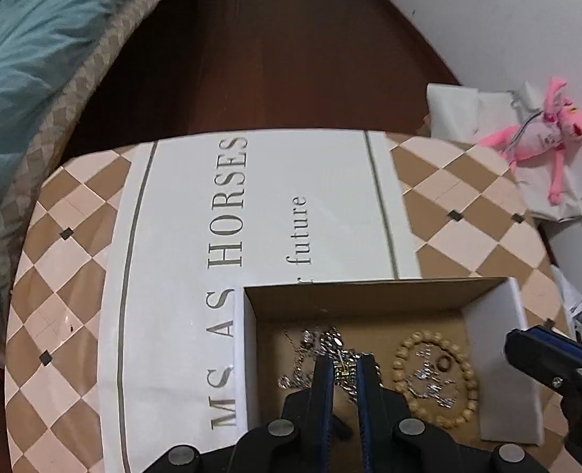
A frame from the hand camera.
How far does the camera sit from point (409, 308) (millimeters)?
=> 223 millimeters
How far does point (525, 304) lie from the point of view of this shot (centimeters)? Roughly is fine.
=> 24 centimeters
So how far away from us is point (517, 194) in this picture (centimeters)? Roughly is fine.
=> 31 centimeters
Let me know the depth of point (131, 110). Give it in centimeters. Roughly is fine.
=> 103 centimeters
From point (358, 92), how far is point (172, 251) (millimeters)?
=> 1054 millimeters
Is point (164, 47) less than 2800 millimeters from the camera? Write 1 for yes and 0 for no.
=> 1
